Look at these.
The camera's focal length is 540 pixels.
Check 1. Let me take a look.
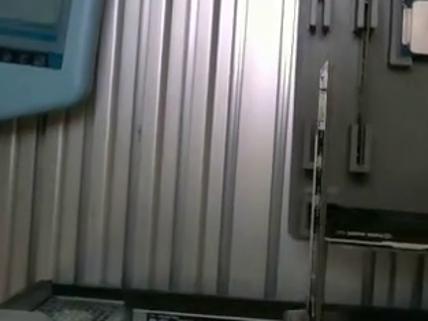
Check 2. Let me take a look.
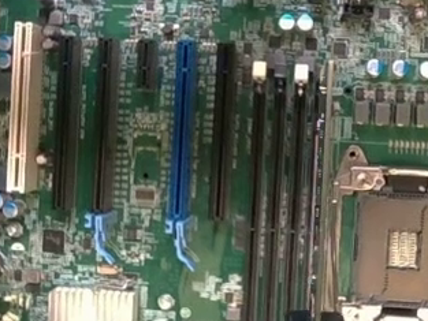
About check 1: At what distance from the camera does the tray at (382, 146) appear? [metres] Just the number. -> 0.419
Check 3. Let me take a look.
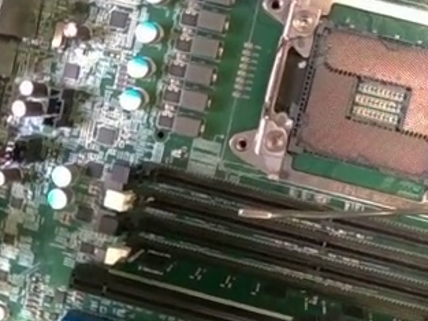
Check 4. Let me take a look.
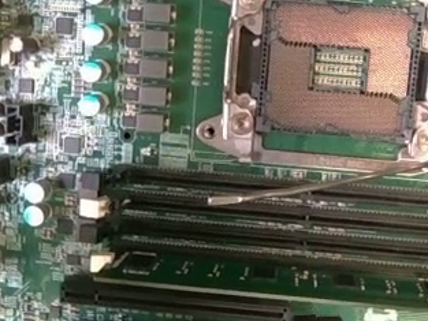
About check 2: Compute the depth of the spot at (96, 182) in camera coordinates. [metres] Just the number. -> 0.283
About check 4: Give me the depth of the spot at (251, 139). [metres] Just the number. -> 0.206
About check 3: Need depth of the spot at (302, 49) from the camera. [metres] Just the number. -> 0.202
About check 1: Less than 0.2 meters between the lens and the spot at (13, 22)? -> No.
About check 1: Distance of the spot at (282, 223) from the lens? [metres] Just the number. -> 0.443
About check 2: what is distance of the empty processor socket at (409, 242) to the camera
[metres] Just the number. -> 0.271
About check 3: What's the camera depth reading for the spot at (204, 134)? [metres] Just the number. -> 0.215
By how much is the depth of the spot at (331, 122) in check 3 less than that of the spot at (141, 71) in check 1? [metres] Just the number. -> 0.251
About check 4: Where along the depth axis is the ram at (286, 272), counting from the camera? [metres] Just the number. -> 0.205
